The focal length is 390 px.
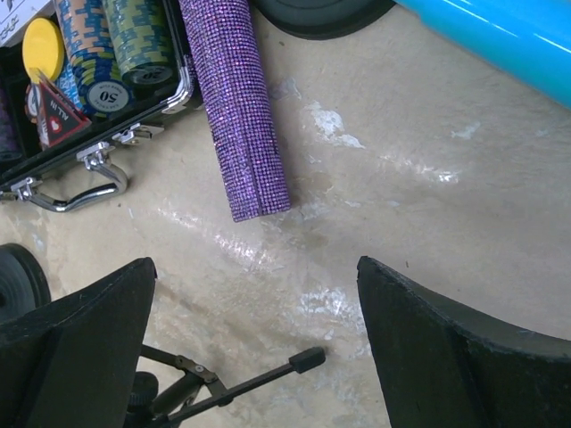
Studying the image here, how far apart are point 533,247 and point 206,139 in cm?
20.3

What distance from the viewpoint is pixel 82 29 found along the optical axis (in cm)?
24.7

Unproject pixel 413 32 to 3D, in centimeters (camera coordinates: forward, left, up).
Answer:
(20.7, -6.6, 9.5)

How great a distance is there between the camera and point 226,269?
0.907 feet

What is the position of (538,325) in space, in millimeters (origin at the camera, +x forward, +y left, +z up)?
(200, -126, -56)

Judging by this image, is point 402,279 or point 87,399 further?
point 402,279

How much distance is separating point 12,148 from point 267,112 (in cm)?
24.4

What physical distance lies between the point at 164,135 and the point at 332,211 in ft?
0.459

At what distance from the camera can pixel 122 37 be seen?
0.230 metres

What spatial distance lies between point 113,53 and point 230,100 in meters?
0.105

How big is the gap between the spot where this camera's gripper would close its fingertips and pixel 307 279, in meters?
0.107

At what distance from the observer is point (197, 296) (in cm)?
29.0

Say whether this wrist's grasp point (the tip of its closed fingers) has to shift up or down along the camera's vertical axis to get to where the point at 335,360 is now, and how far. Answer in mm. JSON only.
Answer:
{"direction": "down", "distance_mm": 66}

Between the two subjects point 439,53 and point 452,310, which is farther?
point 439,53

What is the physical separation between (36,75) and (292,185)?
0.227 metres

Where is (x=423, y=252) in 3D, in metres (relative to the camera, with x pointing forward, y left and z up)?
(0.219, -0.075, -0.022)

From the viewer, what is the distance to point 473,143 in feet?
0.664

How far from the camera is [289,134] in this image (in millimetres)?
243

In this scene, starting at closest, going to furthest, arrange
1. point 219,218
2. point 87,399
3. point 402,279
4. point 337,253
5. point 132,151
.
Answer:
point 87,399 → point 402,279 → point 337,253 → point 219,218 → point 132,151

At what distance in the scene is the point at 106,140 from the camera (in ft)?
0.868

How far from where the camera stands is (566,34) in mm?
158

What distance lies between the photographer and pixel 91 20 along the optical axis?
24.7 cm

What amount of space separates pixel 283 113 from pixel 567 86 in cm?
14.0

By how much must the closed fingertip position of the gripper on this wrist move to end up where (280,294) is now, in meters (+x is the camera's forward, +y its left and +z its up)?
(0.113, -0.009, -0.026)

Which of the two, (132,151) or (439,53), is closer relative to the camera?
(439,53)

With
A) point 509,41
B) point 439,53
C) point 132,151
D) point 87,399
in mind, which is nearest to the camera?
point 87,399

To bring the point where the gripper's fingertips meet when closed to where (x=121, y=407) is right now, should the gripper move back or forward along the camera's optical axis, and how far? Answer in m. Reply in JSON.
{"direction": "back", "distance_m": 0.037}
